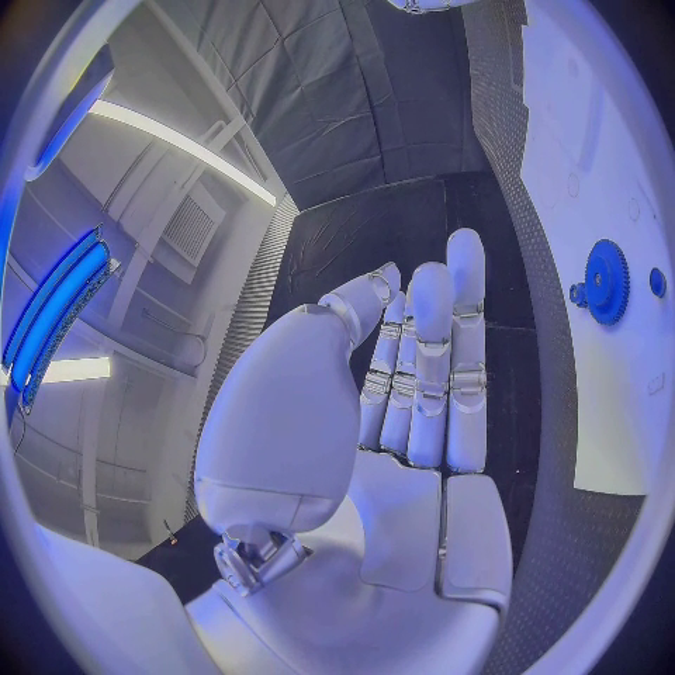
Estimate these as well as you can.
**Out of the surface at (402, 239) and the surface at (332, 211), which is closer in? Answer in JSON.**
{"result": "surface at (402, 239)"}

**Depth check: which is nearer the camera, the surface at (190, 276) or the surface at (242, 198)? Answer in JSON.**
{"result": "surface at (190, 276)"}

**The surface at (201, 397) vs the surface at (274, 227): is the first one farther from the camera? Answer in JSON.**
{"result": false}

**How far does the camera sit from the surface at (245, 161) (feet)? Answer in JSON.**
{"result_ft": 6.6}

